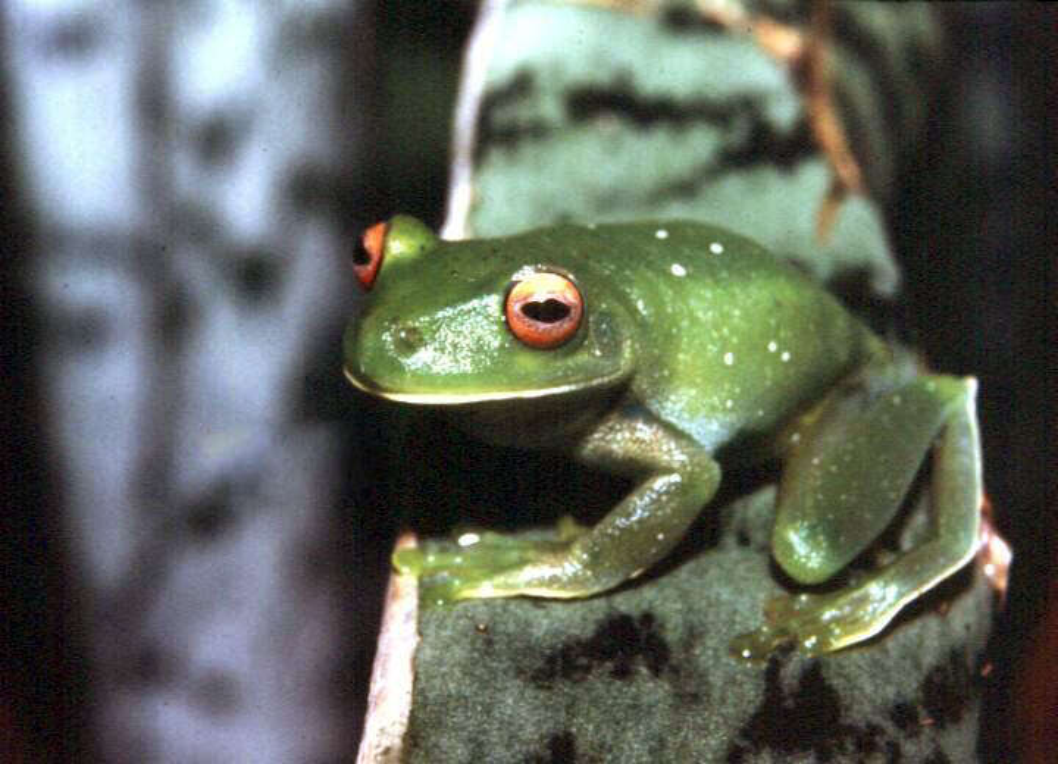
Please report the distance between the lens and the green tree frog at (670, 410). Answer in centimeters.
The depth is 15 centimeters.
